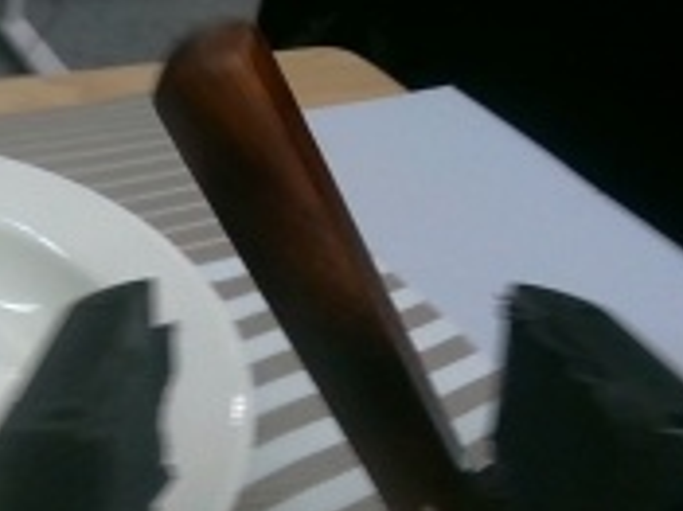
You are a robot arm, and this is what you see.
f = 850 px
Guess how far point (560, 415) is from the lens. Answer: Close to 8.9 centimeters.
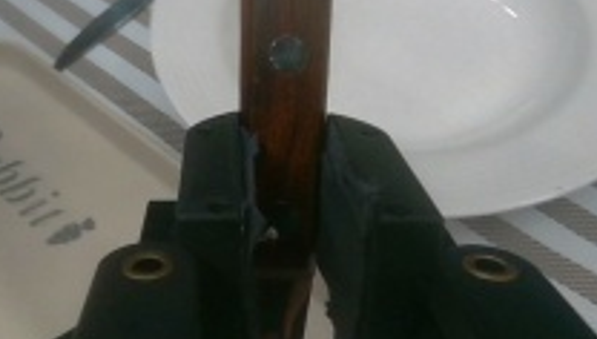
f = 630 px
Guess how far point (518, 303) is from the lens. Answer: Close to 6.8 centimeters.
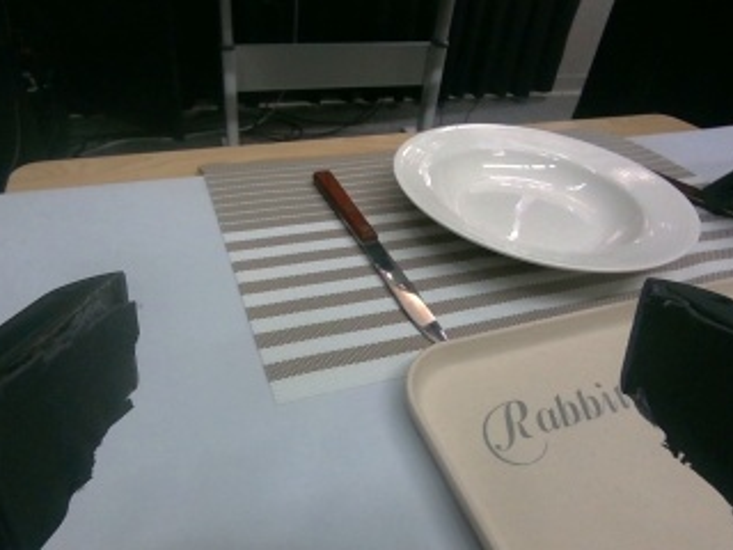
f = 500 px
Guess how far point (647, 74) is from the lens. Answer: Close to 131.0 centimeters.
